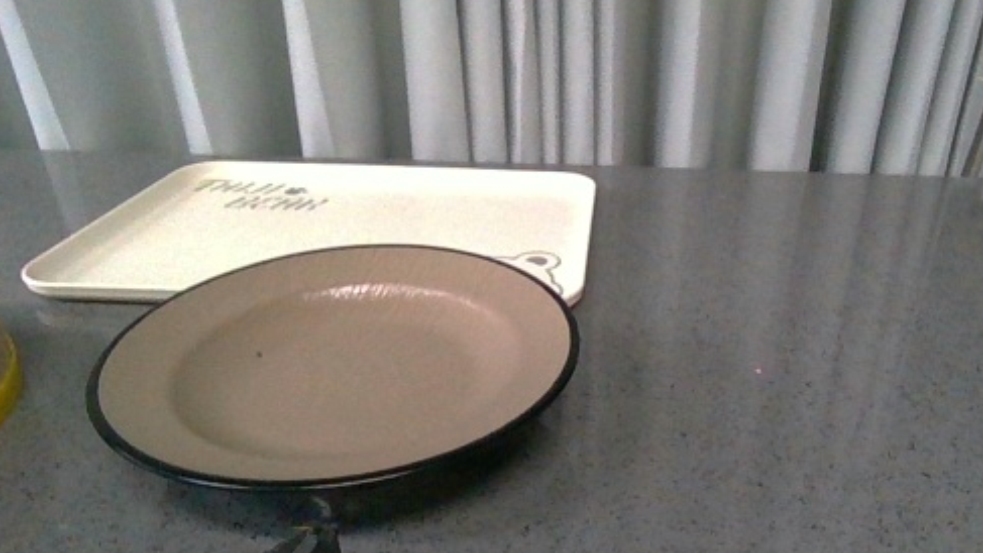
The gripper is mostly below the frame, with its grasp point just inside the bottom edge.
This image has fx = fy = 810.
how far is the hand from the plate near (350,366) at the finger tips

About 34.8 cm

